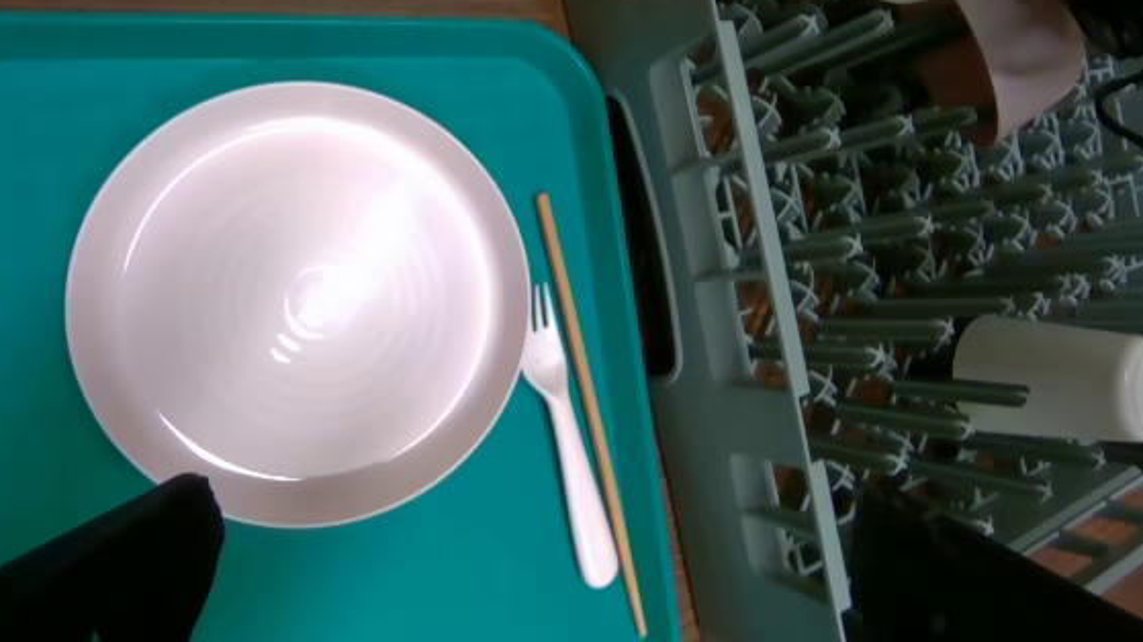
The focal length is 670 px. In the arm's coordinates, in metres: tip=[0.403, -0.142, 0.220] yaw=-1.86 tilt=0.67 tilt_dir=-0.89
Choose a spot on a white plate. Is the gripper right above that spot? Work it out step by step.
White plate: pixel (301, 295)
Spot straight below the gripper: (334, 385)
Error right in the picture ~ -0.015 m
Error up in the picture ~ 0.039 m
Picture right, in the arm's axes = (cos(yaw), sin(yaw)) = (cos(-1.86), sin(-1.86)) = (-0.285, -0.958)
Picture up, in the arm's axes = (-sin(yaw), cos(yaw)) = (0.958, -0.285)
Move = error right * picture right + error up * picture up = -0.015 * (-0.285, -0.958) + 0.039 * (0.958, -0.285) = (0.042, 0.003) m
New position = tip + move = (0.403, -0.142) + (0.042, 0.003) = (0.445, -0.139) m
Distance to move = sqrt(0.042**2 + 0.003**2) = 0.042 m
Lined up (within 0.02 m)? 0.042 >= 0.02, so no
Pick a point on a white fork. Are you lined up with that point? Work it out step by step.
White fork: pixel (567, 459)
Spot straight below the gripper: (334, 385)
Error right in the picture ~ 0.113 m
Error up in the picture ~ -0.039 m
Picture right, in the arm's axes = (cos(yaw), sin(yaw)) = (cos(-1.86), sin(-1.86)) = (-0.285, -0.958)
Picture up, in the arm's axes = (-sin(yaw), cos(yaw)) = (0.958, -0.285)
Move = error right * picture right + error up * picture up = 0.113 * (-0.285, -0.958) + (-0.039) * (0.958, -0.285) = (-0.070, -0.097) m
New position = tip + move = (0.403, -0.142) + (-0.070, -0.097) = (0.333, -0.239) m
Distance to move = sqrt((-0.070)**2 + (-0.097)**2) = 0.120 m
Lined up (within 0.02 m)? 0.120 >= 0.02, so no
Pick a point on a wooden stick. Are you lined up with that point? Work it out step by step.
Wooden stick: pixel (593, 416)
Spot straight below the gripper: (334, 385)
Error right in the picture ~ 0.130 m
Error up in the picture ~ -0.019 m
Picture right, in the arm's axes = (cos(yaw), sin(yaw)) = (cos(-1.86), sin(-1.86)) = (-0.285, -0.958)
Picture up, in the arm's axes = (-sin(yaw), cos(yaw)) = (0.958, -0.285)
Move = error right * picture right + error up * picture up = 0.130 * (-0.285, -0.958) + (-0.019) * (0.958, -0.285) = (-0.055, -0.119) m
New position = tip + move = (0.403, -0.142) + (-0.055, -0.119) = (0.348, -0.261) m
Distance to move = sqrt((-0.055)**2 + (-0.119)**2) = 0.131 m
Lined up (within 0.02 m)? 0.131 >= 0.02, so no
